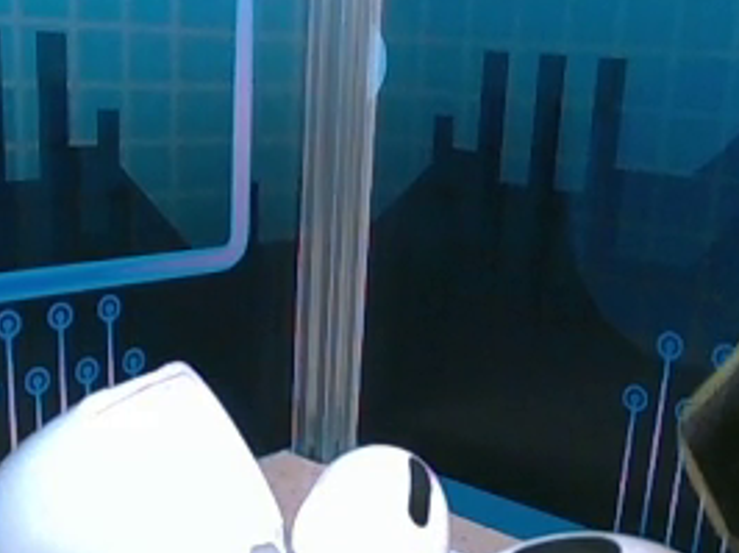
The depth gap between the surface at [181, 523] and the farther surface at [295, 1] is 71.4 centimeters.
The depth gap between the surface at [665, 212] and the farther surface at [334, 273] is 15.3 centimeters.
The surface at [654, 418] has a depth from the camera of 68.4 centimeters.
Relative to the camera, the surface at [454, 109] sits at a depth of 76.1 centimeters.
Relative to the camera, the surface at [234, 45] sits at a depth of 75.0 centimeters.
